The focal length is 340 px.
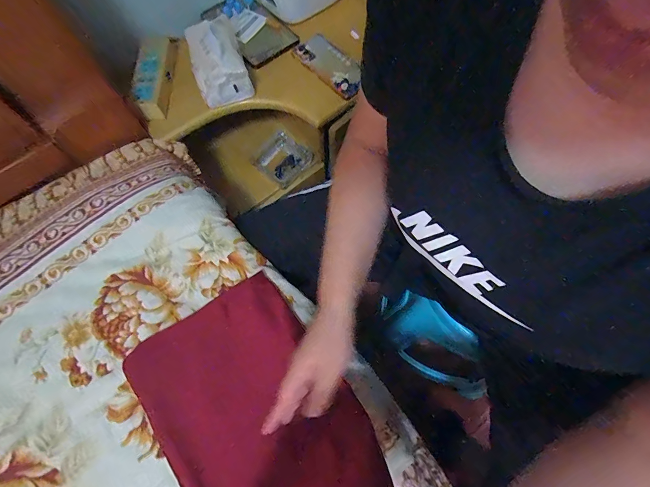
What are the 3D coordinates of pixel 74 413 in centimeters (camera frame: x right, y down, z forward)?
(-31.0, 21.1, 42.4)

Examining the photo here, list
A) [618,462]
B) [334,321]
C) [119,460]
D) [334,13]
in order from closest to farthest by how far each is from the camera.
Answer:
[618,462] < [334,321] < [119,460] < [334,13]

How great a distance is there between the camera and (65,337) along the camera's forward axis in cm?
45.0

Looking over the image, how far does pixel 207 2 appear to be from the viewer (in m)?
0.707

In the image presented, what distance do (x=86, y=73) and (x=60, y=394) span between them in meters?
0.495

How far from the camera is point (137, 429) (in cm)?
41.3

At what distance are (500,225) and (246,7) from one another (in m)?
0.762

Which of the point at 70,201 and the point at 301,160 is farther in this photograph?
the point at 301,160

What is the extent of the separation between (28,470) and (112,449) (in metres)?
0.101

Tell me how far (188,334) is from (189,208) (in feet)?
0.610

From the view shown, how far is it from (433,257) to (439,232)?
1.29 inches

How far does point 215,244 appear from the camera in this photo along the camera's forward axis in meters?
0.493

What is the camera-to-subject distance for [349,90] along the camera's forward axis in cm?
64.8

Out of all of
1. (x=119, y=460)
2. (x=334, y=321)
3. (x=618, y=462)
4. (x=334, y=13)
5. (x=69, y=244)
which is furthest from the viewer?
(x=334, y=13)

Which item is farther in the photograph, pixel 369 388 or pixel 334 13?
pixel 334 13

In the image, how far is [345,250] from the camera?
382 mm

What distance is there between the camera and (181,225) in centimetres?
49.9

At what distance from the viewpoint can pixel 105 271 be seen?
0.484m

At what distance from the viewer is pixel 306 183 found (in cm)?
78.8

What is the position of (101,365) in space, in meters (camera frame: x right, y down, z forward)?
(-0.286, 0.156, 0.440)

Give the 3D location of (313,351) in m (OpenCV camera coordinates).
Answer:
(-0.012, 0.112, 0.356)

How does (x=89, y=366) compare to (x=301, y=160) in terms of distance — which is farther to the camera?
(x=301, y=160)

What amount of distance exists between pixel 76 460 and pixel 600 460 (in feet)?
1.723
